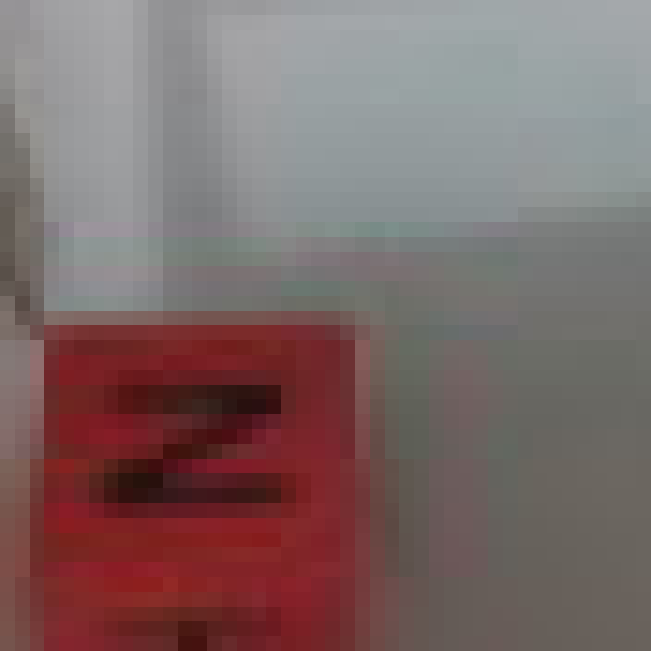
Q1. depth of the surface at (x=436, y=288)
Give it in m. Leave out the unit.
A1. 0.222

Q2. What depth would a depth sensor at the camera report for the surface at (x=214, y=273)? Give it in m. Leave out the unit.
A2. 0.223

Q3. How much more distant from the viewpoint is the surface at (x=184, y=273) than the surface at (x=273, y=584)? Give it in m. Leave out the unit.
A3. 0.061

Q4. How far into the scene is the surface at (x=421, y=273), counting from the camera? Give it in m. Leave out the unit.
A4. 0.223

Q5. What is the distance between the camera and the surface at (x=554, y=96)? Give it in m. Leave out the unit.
A5. 0.242

Q6. Estimate how far from the lens the surface at (x=125, y=303) is. Give it in m. Leave out the unit.
A6. 0.220

